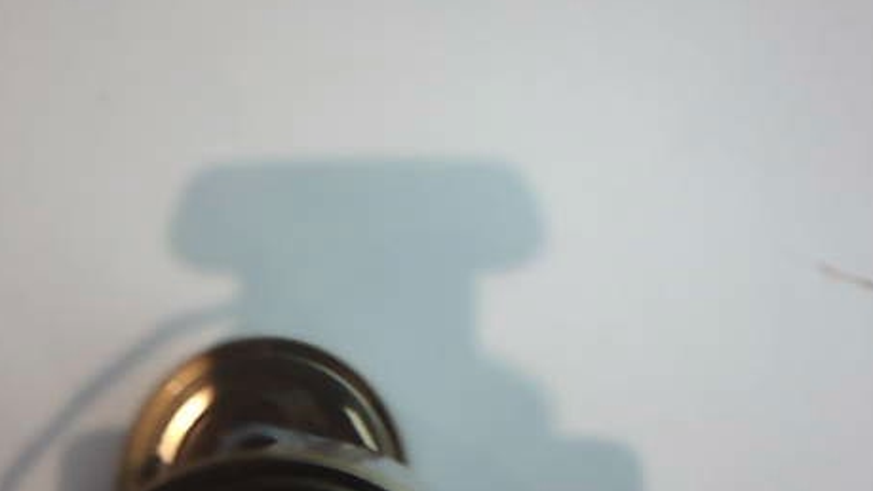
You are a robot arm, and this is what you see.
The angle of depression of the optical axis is 77°.
